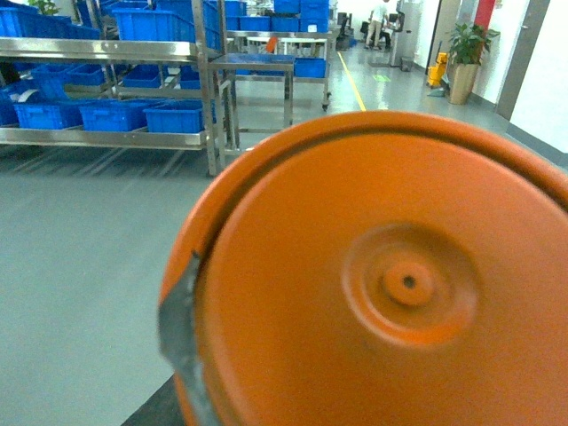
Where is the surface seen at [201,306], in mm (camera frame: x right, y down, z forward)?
(-21, 21, 86)

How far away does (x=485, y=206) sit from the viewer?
0.295 feet

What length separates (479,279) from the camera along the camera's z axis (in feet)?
0.279

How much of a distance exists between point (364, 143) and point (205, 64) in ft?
7.885

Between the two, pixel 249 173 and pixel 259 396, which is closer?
pixel 259 396

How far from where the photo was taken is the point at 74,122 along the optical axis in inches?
99.35

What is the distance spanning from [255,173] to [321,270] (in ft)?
0.108

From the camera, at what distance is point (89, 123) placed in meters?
2.412

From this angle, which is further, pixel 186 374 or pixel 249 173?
pixel 249 173

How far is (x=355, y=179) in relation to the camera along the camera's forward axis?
0.096 metres

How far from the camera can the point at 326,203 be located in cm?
9.5

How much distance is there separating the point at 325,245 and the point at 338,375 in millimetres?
31

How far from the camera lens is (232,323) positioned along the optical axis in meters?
0.084

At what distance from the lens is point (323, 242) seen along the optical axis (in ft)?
0.302

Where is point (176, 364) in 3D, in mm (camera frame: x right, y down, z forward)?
(-26, 32, 80)

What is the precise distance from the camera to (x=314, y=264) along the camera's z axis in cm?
9.1

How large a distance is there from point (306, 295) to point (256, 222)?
0.023m

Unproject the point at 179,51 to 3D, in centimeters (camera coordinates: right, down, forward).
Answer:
(-64.5, -99.1, 207.3)

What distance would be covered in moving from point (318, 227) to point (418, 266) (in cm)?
2.7

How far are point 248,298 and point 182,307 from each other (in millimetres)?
16
